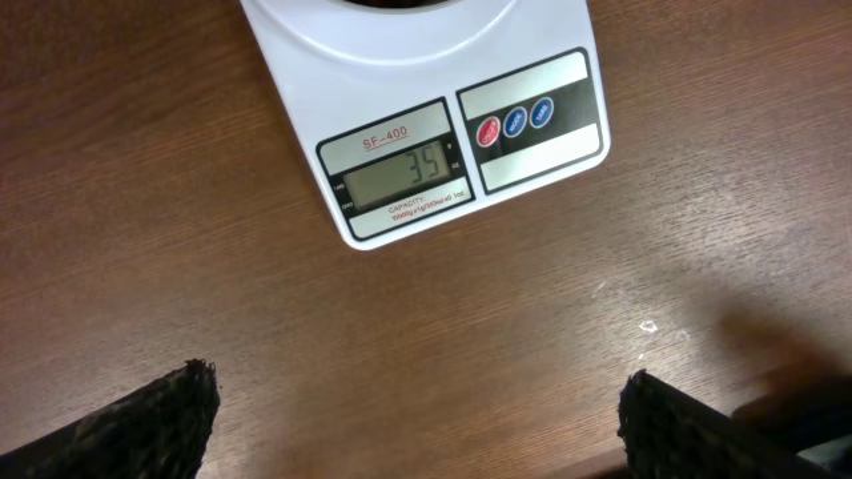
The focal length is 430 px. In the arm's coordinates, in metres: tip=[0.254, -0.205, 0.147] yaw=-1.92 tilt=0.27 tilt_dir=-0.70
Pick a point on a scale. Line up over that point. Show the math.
Scale: at (442, 93)
Going straight down, the gripper lands at: (400, 242)
Error right in the image: about 0.020 m
Error up in the image: about 0.080 m
Image right, in the arm's axes = (cos(yaw), sin(yaw)) = (cos(-1.92), sin(-1.92)) = (-0.342, -0.940)
Image up, in the arm's axes = (-sin(yaw), cos(yaw)) = (0.940, -0.342)
Move = error right * image right + error up * image up = 0.020 * (-0.342, -0.940) + 0.080 * (0.940, -0.342) = (0.068, -0.046) m
Target = tip + move = (0.254, -0.205) + (0.068, -0.046) = (0.322, -0.251) m
Distance to move = sqrt(0.068^2 + (-0.046)^2) = 0.082 m
Lined up to begin with (within 0.02 m)? 0.082 >= 0.02, so no
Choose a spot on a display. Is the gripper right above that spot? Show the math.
Display: at (416, 168)
Going straight down, the gripper lands at: (400, 242)
Error right in the image: about 0.007 m
Error up in the image: about 0.044 m
Image right, in the arm's axes = (cos(yaw), sin(yaw)) = (cos(-1.92), sin(-1.92)) = (-0.342, -0.940)
Image up, in the arm's axes = (-sin(yaw), cos(yaw)) = (0.940, -0.342)
Move = error right * image right + error up * image up = 0.007 * (-0.342, -0.940) + 0.044 * (0.940, -0.342) = (0.039, -0.022) m
Target = tip + move = (0.254, -0.205) + (0.039, -0.022) = (0.293, -0.227) m
Distance to move = sqrt(0.039^2 + (-0.022)^2) = 0.045 m
Lined up (within 0.02 m)? 0.045 >= 0.02, so no
